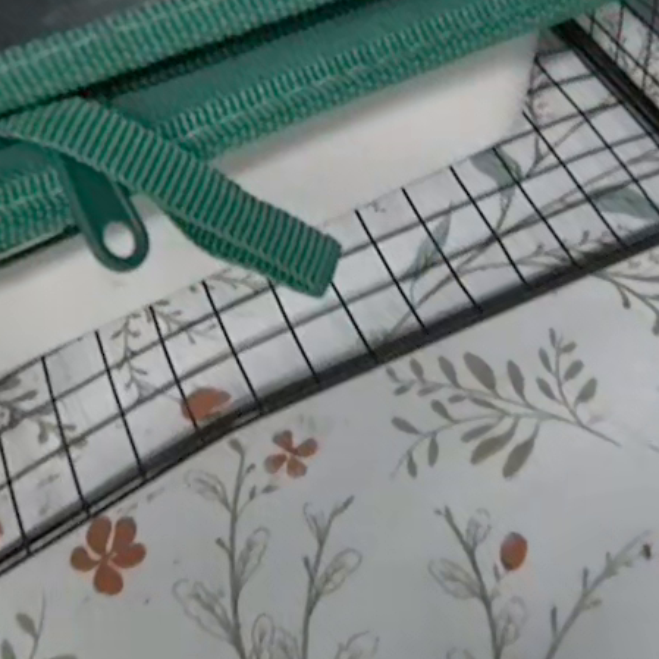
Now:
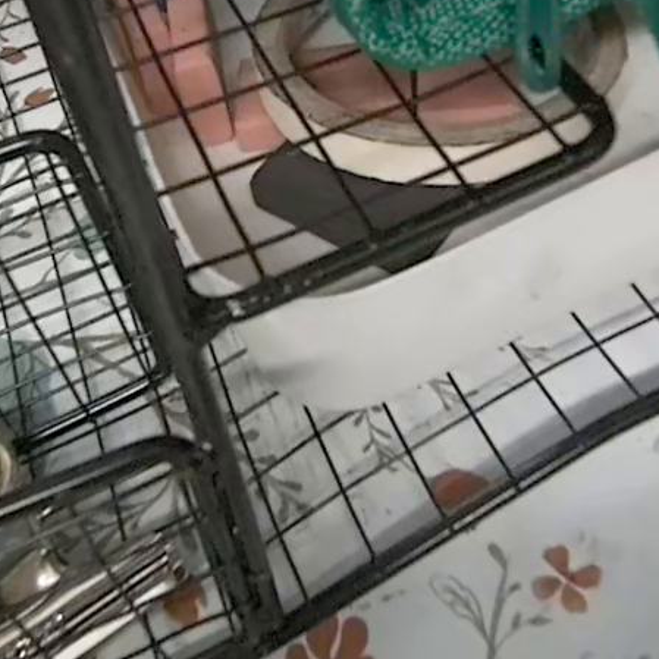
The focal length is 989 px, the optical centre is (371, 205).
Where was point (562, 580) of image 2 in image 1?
[288, 455]
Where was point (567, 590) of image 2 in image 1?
[291, 462]
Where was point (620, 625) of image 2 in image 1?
[331, 479]
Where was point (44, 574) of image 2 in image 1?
out of view
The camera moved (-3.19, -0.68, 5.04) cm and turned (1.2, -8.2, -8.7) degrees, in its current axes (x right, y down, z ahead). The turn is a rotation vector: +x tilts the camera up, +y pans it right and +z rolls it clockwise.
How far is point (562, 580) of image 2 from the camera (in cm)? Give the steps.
Match in image 1: (288, 455)
Lens distortion: small, but non-square pixels can throw off triangulation
Depth by eye ≈ 19.0 cm
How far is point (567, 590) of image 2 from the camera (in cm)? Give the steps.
Match in image 1: (291, 462)
Lens distortion: small, but non-square pixels can throw off triangulation
Depth by eye ≈ 18.9 cm
